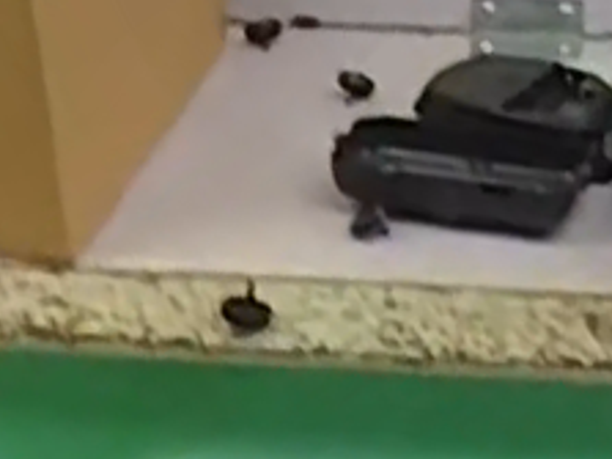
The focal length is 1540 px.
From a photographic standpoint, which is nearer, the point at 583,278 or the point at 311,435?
the point at 311,435

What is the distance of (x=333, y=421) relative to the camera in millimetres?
557

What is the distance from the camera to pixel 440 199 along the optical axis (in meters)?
0.656

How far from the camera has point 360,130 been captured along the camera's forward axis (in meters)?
0.695

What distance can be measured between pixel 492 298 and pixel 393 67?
0.732 feet

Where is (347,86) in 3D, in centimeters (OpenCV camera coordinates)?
(2.0, -7.1, 76.4)

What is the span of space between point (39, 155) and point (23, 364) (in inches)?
3.23

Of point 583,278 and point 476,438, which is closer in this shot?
point 476,438

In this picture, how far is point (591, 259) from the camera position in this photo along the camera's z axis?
0.634 meters

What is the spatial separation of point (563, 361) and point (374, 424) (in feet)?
0.256

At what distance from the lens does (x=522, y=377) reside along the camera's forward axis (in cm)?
56.4

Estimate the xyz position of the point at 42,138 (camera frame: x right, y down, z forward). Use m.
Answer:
(-0.102, -0.036, 0.616)

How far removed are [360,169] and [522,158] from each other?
0.241 feet

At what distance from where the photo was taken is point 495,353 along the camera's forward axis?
1.912 ft

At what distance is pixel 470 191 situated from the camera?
653 millimetres

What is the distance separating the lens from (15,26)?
1.934ft

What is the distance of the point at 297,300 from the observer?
61.5 cm

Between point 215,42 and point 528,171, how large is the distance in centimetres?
23.6

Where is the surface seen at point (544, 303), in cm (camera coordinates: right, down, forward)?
(9.4, 2.9, 60.0)

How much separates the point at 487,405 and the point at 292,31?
345 millimetres
